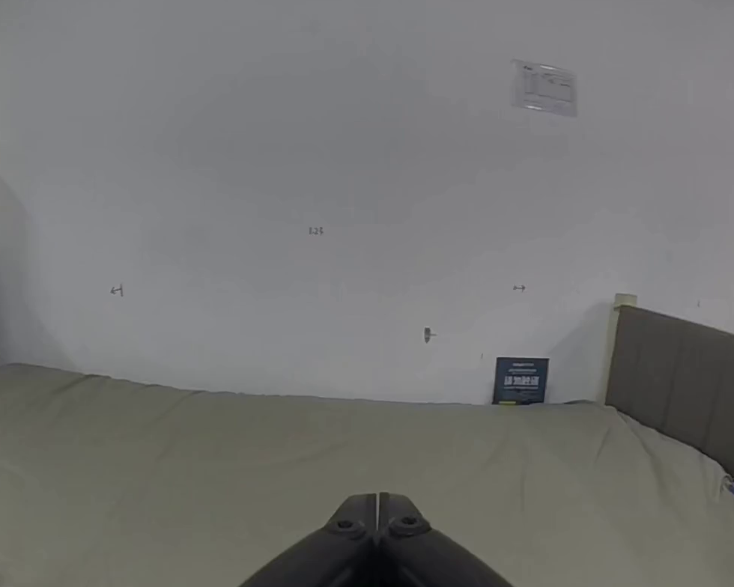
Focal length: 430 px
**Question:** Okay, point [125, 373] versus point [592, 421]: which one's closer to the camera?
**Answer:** point [592, 421]

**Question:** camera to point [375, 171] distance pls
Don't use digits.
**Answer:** four feet

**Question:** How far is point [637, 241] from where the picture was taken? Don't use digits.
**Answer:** four feet

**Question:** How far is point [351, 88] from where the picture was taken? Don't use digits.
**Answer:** four feet

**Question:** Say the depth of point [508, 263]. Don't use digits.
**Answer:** four feet

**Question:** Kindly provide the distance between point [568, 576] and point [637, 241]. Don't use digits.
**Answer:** four feet

